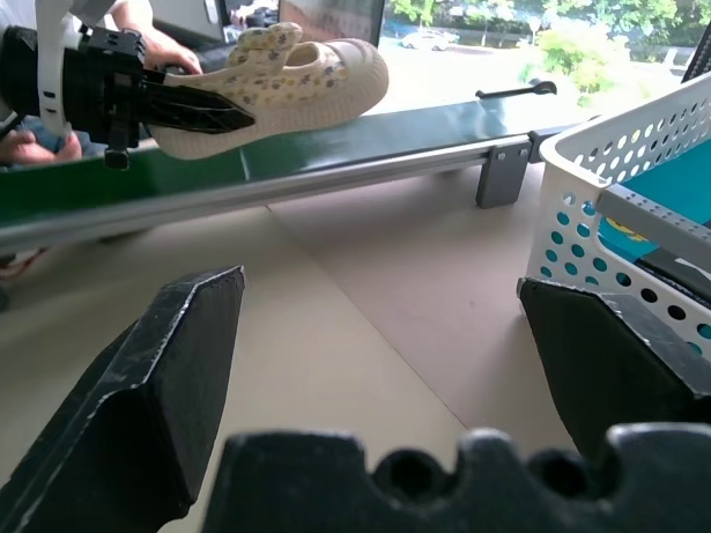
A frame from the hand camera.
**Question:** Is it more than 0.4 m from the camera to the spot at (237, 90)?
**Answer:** no

